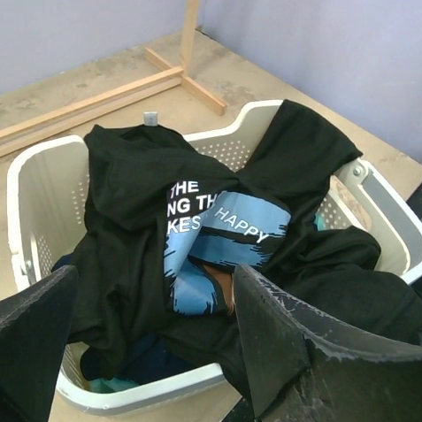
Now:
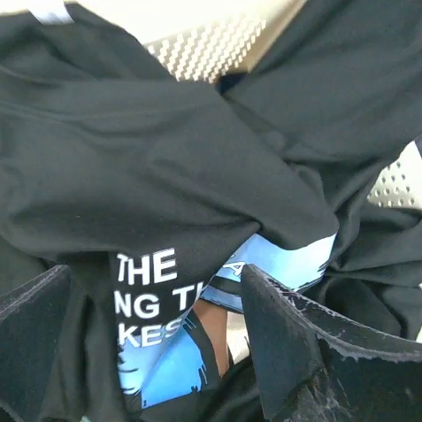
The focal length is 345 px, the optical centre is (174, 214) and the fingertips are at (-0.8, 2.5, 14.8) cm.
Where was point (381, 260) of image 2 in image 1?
[329, 248]
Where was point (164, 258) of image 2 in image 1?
[192, 183]
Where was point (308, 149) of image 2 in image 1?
[274, 190]
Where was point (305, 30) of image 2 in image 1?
[267, 143]
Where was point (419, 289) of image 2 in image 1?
[356, 265]
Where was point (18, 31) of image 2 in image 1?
[134, 129]
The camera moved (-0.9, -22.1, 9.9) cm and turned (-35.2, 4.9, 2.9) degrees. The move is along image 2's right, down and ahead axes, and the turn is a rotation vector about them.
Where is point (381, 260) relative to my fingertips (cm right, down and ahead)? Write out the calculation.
In image 1: (329, 248)
Lens distortion: small
Corrected for the turn = (329, 248) rotated by (35.2, -4.9, -2.9) degrees = (310, 12)
Shift in y = 12 − 260 = -248 px
Pixels from centre = 12 − 214 = -202 px
Depth = (focal length × move down − pixels from centre × move ahead) ÷ shift = (345 × (-22.1) − (-202) × 9.9) ÷ (-248) = (-7624.5 − (-1999.8)) ÷ (-248) = -5624.7 ÷ (-248) = 22.7 cm
Right of the camera ≈ 13.8 cm
Down from the camera ≈ 3.1 cm
From the fingertips = (right, down, depth) − fingertips = (13.8, 3.1, 22.7) − (-0.8, 2.5, 14.8) = (14.6, 0.6, 7.9) cm
Between the fingers? no
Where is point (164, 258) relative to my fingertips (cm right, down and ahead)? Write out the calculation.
In image 1: (192, 183)
Lens distortion: small
Corrected for the turn = (192, 183) rotated by (35.2, -4.9, -2.9) degrees = (154, -79)
Shift in y = -79 − 258 = -337 px
Pixels from centre = -79 − 214 = -293 px
Depth = (focal length × move down − pixels from centre × move ahead) ÷ shift = (345 × (-22.1) − (-293) × 9.9) ÷ (-337) = (-7624.5 − (-2900.7)) ÷ (-337) = -4723.8 ÷ (-337) = 14.0 cm
Right of the camera = (x − centre x) × depth ÷ focal length = (164 − 174) × 14.0 ÷ 345 = -0.4 cm
Down from the camera = (y − centre y) × depth ÷ focal length = (258 − 214) × 14.0 ÷ 345 = 1.8 cm
From the fingertips = (right, down, depth) − fingertips = (-0.4, 1.8, 14.0) − (-0.8, 2.5, 14.8) = (0.4, -0.7, -0.8) cm
Between the fingers? maybe
